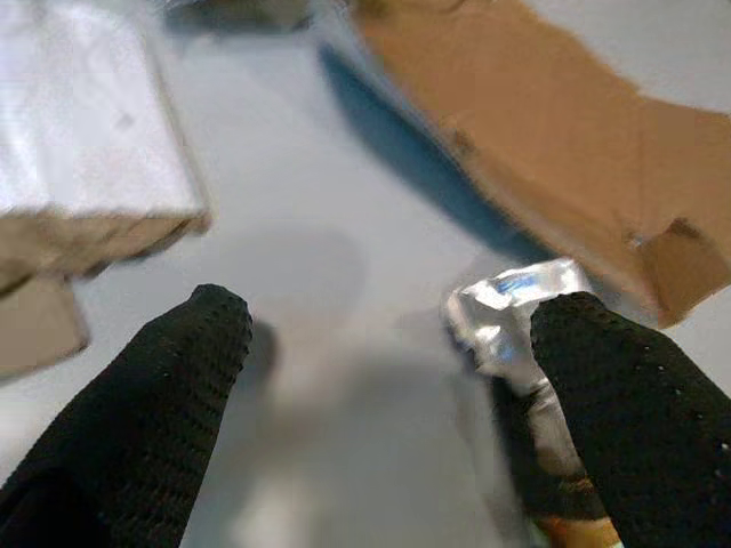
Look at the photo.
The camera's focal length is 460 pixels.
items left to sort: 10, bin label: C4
Input: Pixel (299, 458) or the crumpled silver foil wrapper seen at (514, 308), farther from camera?
Output: The crumpled silver foil wrapper seen at (514, 308).
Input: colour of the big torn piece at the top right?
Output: brown
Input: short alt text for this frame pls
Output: Gripper reaching for crumpled foil wrapper
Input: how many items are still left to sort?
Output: There are 10 items left to sort.
Input: Checking: how far is pixel (588, 194) from my camera right now? (Unit: cm)
Output: Approximately 18.5 centimetres.
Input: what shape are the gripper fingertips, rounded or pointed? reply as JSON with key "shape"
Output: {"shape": "rounded"}
